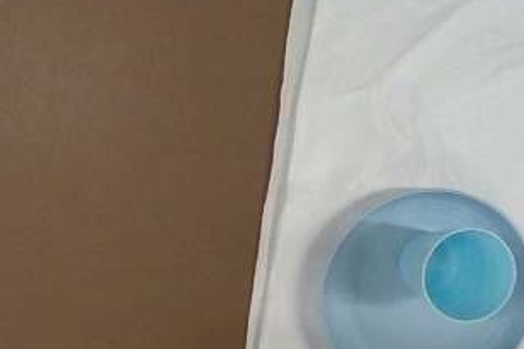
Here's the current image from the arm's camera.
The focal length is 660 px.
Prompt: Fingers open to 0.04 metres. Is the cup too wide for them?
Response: yep

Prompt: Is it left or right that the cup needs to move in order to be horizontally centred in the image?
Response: left

